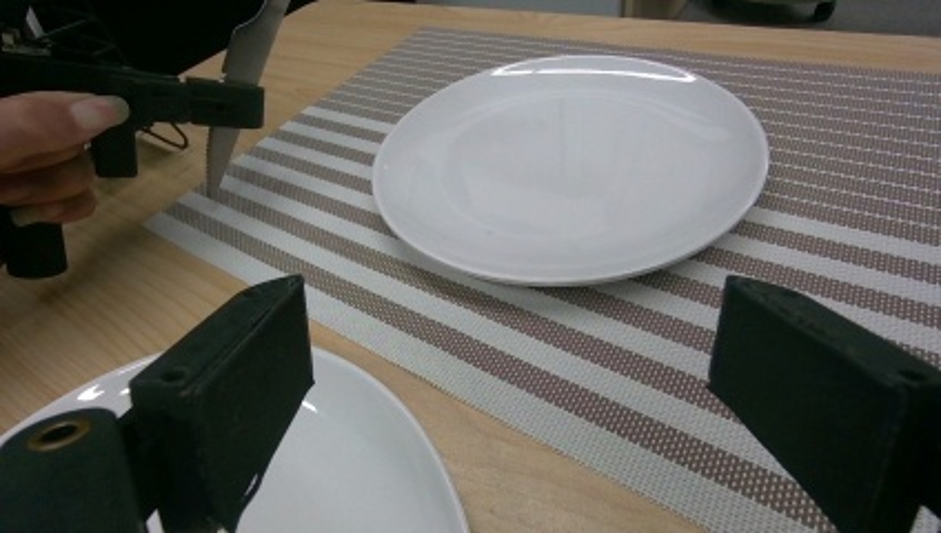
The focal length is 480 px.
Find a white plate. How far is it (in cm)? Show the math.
Position in the image: (569, 169)
Edge pixels: (373, 169), (766, 169)
Size in pixels = 766 - 373 = 393 px
Physical size ≈ 19.4 cm
Distance from the camera = focal length · physical size / size in pixels = 480 · 19.4 / 393 = 23.7 cm
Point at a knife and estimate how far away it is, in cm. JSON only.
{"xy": [256, 32], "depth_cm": 27.5}
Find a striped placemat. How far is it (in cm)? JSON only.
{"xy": [580, 360], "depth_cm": 18.7}
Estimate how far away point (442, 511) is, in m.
0.138
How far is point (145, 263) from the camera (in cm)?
27.4
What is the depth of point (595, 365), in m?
0.185
